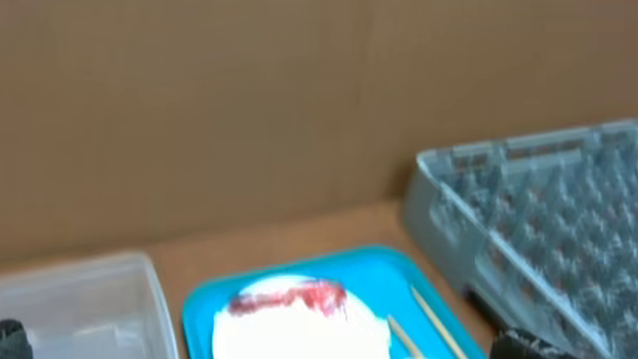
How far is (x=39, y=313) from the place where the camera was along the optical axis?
1.488 feet

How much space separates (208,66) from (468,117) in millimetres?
403

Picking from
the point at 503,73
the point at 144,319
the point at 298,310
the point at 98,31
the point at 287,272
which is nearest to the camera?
the point at 98,31

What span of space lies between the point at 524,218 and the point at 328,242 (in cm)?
28.7

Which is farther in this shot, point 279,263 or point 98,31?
point 279,263

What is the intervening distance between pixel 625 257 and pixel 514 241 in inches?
5.59

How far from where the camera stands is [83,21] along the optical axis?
45.2 cm

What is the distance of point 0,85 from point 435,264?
1.878 ft

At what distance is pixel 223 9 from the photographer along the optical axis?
19.67 inches

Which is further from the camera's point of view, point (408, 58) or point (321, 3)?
point (408, 58)

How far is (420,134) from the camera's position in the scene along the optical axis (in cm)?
72.0

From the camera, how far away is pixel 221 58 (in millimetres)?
530

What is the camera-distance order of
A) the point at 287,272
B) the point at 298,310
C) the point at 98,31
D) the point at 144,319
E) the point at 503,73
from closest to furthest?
the point at 98,31 → the point at 144,319 → the point at 298,310 → the point at 287,272 → the point at 503,73

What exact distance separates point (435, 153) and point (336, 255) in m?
0.216

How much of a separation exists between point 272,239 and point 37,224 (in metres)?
0.309

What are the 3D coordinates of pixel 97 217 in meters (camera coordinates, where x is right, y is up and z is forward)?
(-0.282, -0.048, 0.585)

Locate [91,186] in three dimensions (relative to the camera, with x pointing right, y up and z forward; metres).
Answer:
(-0.277, -0.008, 0.558)

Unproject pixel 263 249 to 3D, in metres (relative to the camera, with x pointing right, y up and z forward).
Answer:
(-0.079, -0.098, 0.667)

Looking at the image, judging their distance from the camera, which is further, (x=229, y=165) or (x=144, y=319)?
(x=229, y=165)

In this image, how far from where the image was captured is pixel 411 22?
0.604 meters

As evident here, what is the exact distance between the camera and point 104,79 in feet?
1.614

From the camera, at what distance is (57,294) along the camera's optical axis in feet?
1.480

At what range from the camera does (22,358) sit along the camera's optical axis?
0.287ft
